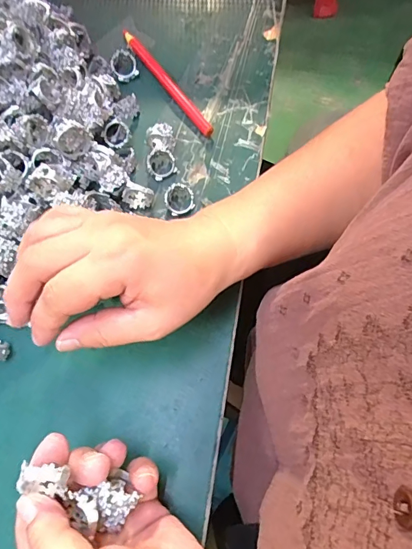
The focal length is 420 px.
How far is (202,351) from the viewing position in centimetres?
28.7

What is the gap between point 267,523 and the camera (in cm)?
23.6

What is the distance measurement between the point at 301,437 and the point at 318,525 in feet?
0.164

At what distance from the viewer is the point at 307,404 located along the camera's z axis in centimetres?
22.8

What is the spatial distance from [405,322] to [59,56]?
322 millimetres

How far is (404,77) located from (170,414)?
0.260 m

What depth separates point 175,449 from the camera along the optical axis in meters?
0.269

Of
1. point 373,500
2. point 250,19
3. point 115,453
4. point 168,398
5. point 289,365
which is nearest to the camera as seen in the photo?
point 373,500

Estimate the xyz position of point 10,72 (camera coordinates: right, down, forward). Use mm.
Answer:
(-148, -153, 321)

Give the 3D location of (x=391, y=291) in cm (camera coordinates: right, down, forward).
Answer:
(7.6, 0.7, 17.3)

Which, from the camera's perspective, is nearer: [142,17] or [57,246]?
[57,246]

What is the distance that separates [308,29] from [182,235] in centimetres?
142.6

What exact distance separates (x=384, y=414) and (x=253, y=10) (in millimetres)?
390

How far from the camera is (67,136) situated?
0.304 m

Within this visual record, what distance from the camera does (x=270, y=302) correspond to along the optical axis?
265 millimetres

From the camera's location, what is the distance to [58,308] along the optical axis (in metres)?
0.215

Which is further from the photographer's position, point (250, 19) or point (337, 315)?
point (250, 19)

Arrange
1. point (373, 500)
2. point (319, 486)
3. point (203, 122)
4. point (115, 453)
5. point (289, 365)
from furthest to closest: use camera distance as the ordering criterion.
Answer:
1. point (203, 122)
2. point (289, 365)
3. point (115, 453)
4. point (319, 486)
5. point (373, 500)

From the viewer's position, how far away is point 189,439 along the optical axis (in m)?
0.270

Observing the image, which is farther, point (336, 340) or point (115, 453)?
point (115, 453)

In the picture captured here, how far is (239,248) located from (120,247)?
7.3cm

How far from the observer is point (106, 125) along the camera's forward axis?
0.340 metres

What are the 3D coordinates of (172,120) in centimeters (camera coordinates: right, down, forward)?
(-2.9, -13.0, 35.9)
